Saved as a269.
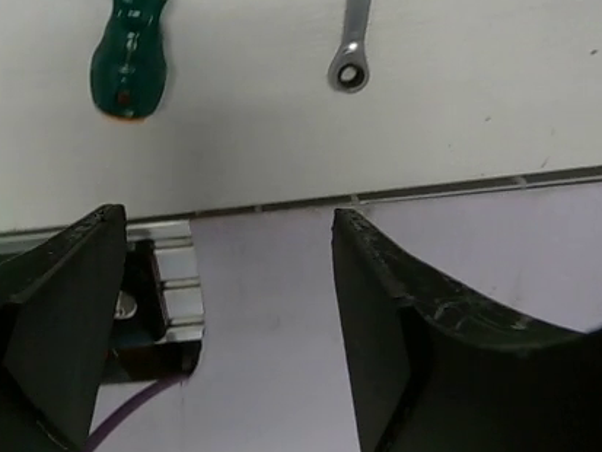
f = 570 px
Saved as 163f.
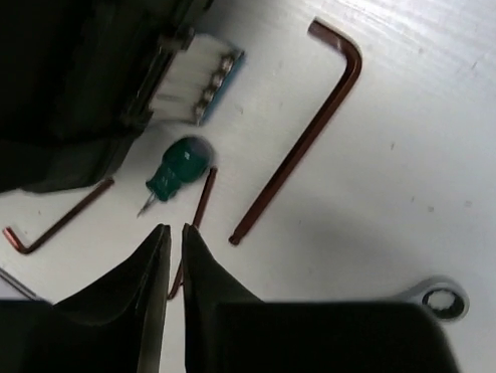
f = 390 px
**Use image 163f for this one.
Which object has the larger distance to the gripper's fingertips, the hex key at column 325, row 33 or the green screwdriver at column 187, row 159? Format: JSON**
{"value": "hex key"}

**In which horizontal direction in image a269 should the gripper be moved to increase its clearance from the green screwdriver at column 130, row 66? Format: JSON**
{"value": "right"}

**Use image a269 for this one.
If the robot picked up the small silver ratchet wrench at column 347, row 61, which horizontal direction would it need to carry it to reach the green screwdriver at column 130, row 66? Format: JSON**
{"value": "left"}

